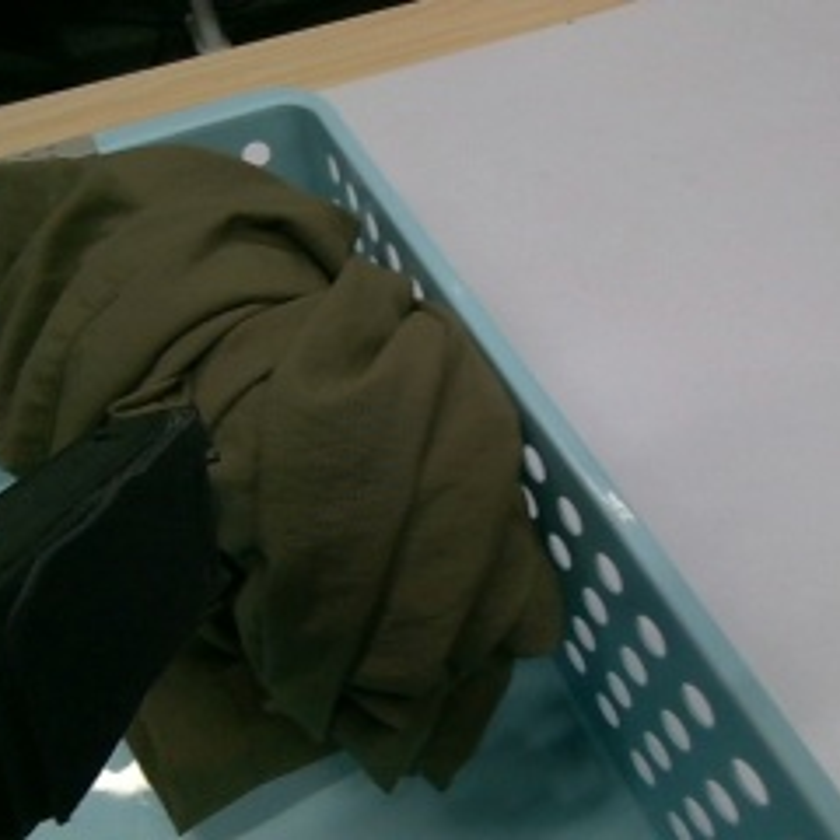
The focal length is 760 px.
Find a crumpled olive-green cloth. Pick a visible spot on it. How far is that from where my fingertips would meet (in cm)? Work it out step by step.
Where the fingertips would meet: at (590, 470), depth ≈ 11.4 cm
Crumpled olive-green cloth: at (309, 404), depth ≈ 12.9 cm
Ahead = object depth - fingertip depth = 12.9 - 11.4 = 1.5 cm
Right of the fingertips ≈ -4.6 cm
Down from the fingertips ≈ -1.0 cm
Straight-line distance = sqrt(ahead^2 + right^2 + down^2) = sqrt(1.5^2 + (-4.6)^2 + (-1.0)^2) = 4.9 cm
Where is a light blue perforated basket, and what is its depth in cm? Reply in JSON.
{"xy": [624, 593], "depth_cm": 15.0}
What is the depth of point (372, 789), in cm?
19.0
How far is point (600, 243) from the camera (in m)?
0.308
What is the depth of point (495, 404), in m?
0.150
